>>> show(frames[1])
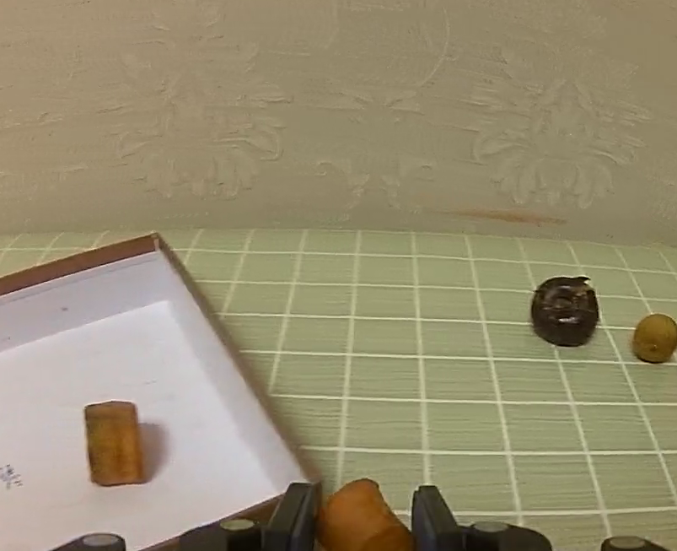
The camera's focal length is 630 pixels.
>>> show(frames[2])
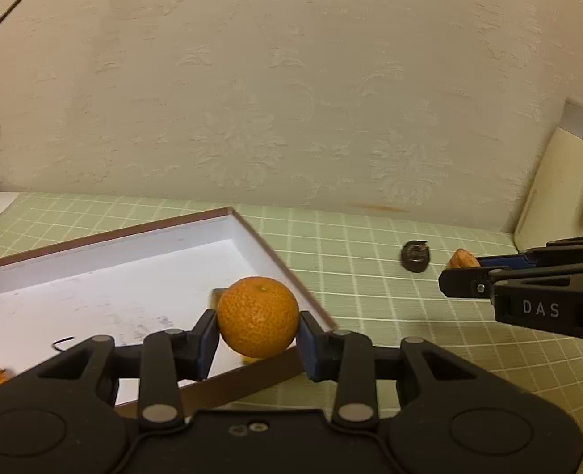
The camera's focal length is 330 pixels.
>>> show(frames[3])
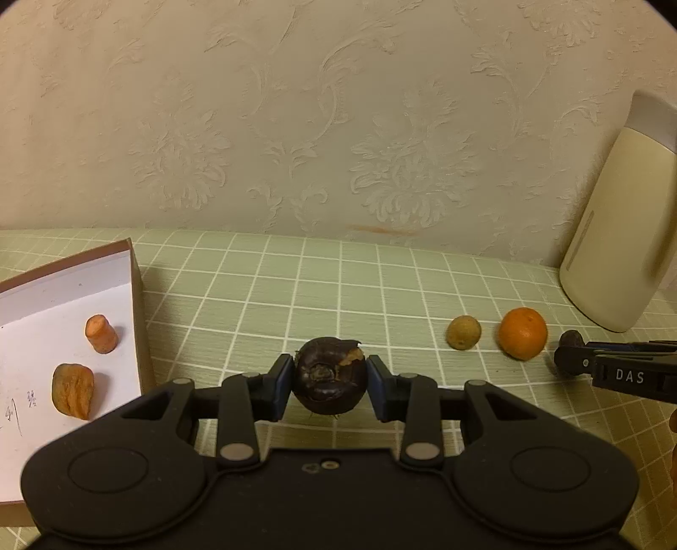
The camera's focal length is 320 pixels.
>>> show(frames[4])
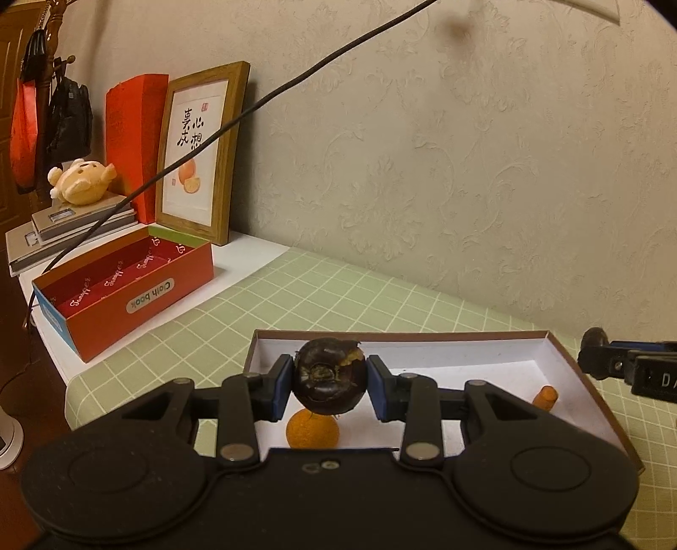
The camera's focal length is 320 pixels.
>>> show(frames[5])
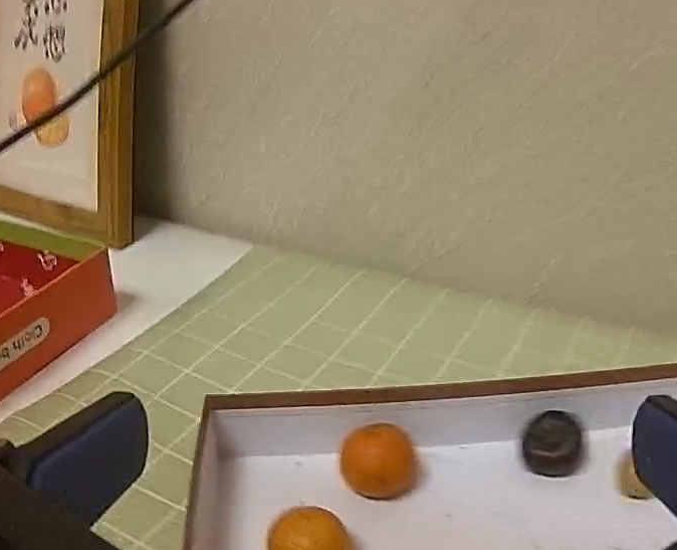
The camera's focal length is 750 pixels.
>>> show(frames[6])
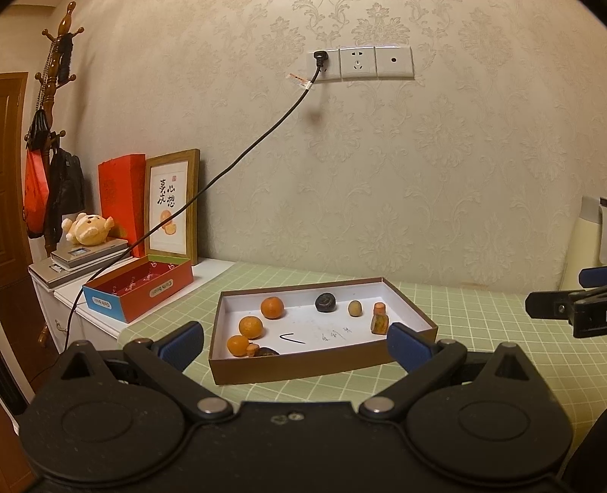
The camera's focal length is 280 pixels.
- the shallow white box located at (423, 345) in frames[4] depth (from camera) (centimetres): 29.4
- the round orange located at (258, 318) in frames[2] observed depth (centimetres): 13.3
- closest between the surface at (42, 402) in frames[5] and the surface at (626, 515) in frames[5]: surface at (626, 515) in frames[5]
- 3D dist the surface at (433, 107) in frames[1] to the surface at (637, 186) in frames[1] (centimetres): 16.8
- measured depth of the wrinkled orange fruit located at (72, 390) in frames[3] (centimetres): 13.3
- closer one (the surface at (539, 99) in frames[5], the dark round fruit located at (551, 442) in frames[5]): dark round fruit located at (551, 442) in frames[5]
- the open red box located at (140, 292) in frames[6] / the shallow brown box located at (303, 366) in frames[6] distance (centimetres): 37.7
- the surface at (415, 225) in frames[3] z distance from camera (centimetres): 34.7
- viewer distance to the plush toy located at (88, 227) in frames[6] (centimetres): 79.2
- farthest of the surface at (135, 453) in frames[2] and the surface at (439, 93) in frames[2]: surface at (439, 93) in frames[2]
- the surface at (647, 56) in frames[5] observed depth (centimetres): 48.9
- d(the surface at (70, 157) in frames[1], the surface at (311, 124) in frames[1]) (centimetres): 18.9
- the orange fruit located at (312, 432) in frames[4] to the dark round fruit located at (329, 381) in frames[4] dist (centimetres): 9.7
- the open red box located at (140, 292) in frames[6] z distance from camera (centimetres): 51.2
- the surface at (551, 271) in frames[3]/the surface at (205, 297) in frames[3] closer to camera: surface at (205, 297) in frames[3]
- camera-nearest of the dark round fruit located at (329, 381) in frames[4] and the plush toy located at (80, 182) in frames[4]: dark round fruit
